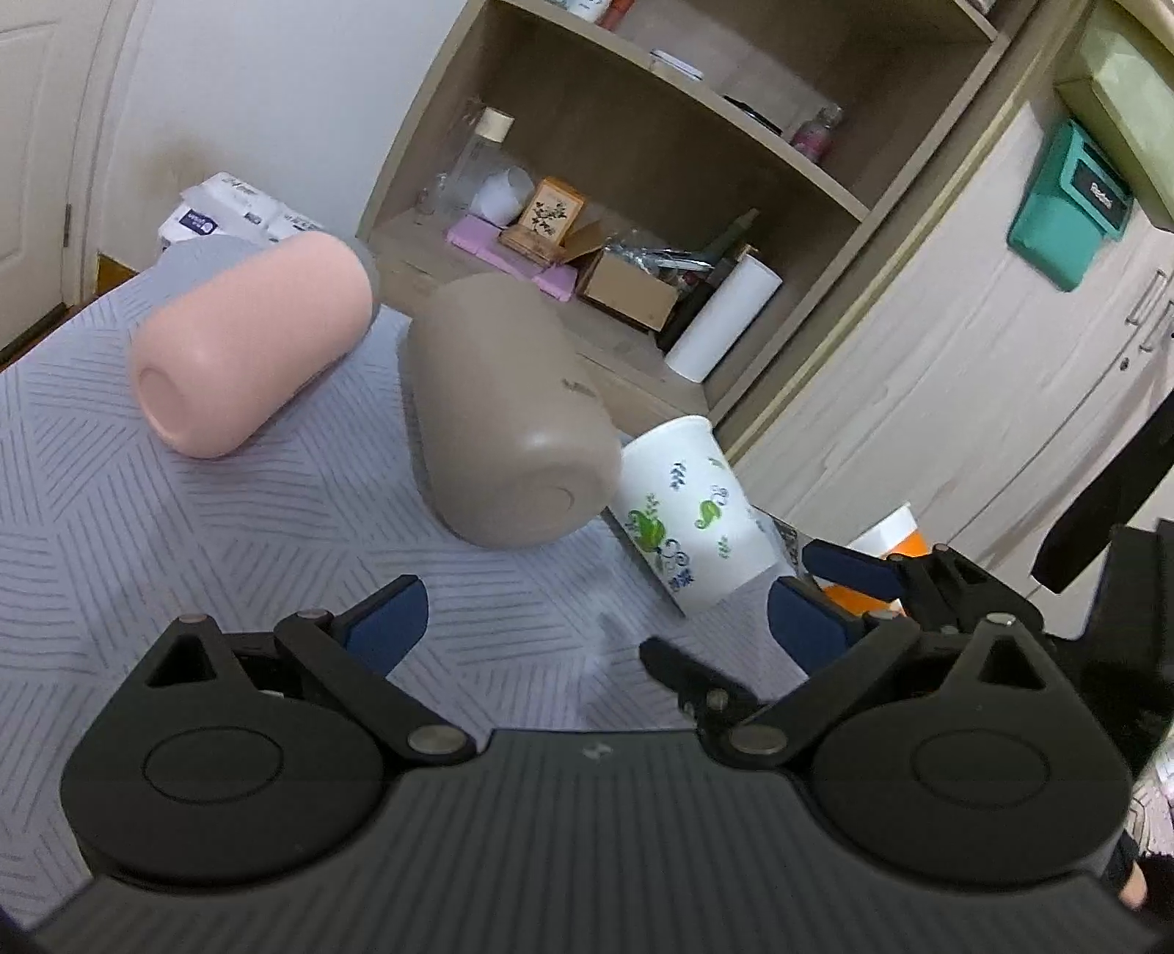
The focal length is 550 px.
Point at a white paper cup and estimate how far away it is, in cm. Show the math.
Pixel: (682, 508)
Edges: (643, 435), (727, 595)
Size in pixels = sqrt((727 - 643)^2 + (595 - 435)^2) = 181 px
Real size ≈ 8.2 cm
Distance from the camera = focal length * real size / size in pixels = 550 * 8.2 / 181 = 24.9 cm
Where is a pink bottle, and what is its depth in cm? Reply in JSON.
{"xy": [226, 352], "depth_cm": 14.9}
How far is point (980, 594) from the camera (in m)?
0.184
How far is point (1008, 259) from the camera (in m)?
0.457
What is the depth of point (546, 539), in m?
0.226
